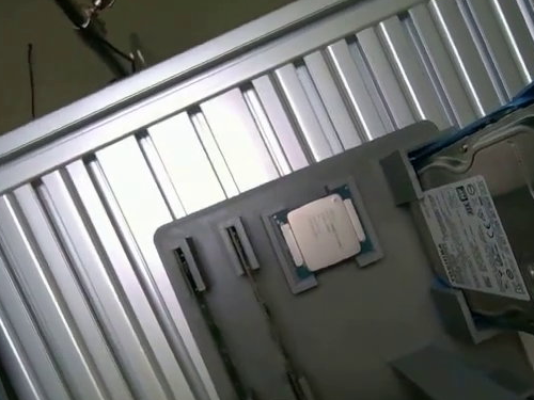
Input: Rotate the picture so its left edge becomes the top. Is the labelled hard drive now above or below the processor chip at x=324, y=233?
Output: below
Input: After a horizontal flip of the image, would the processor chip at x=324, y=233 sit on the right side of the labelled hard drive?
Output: yes
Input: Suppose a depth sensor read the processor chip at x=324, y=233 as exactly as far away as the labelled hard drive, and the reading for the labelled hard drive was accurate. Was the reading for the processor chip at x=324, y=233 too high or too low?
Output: too low
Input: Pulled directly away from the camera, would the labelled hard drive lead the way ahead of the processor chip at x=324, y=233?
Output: no
